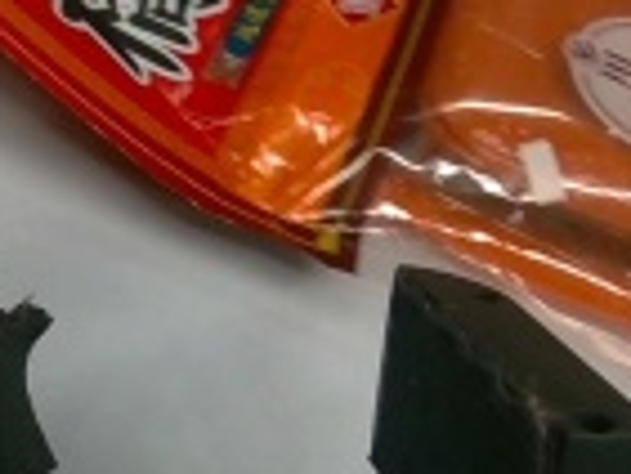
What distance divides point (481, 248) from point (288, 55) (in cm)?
4.7

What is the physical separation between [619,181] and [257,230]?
2.52 inches

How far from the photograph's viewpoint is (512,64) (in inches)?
7.31

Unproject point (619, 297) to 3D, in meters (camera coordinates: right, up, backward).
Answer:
(0.050, -0.011, -0.177)

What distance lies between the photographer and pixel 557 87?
0.610ft

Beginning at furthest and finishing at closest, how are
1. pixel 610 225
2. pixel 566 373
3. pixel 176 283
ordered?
1. pixel 610 225
2. pixel 176 283
3. pixel 566 373

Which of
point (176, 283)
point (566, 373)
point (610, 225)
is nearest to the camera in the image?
point (566, 373)

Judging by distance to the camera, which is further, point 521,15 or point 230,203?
point 521,15

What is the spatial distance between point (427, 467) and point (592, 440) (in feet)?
0.07

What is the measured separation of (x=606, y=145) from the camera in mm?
182

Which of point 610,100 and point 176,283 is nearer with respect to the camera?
point 176,283

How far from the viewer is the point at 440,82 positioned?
7.08 inches

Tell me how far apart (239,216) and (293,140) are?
1.8 cm

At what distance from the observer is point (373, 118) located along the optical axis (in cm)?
17.3

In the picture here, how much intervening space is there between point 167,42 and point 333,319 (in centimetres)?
5.6

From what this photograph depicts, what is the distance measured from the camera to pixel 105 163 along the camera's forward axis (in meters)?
0.16

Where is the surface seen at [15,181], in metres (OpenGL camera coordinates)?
(-0.049, 0.009, -0.154)

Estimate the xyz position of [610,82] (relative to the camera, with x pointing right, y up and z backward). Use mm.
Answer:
(50, 27, -190)

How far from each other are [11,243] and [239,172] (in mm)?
39

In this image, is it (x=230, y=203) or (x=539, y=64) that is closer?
(x=230, y=203)

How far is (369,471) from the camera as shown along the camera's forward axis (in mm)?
152

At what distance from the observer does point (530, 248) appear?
0.570 feet

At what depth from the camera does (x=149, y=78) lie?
16.6 centimetres
